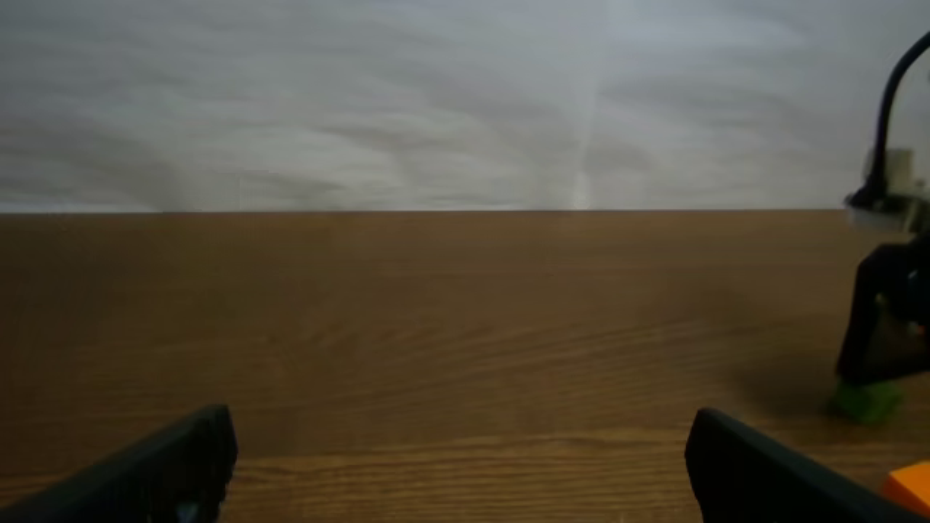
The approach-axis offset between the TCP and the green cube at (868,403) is 8.0 in.
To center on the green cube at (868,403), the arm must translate right.
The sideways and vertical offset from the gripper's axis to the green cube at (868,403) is 11.3 in right and 6.6 in down.
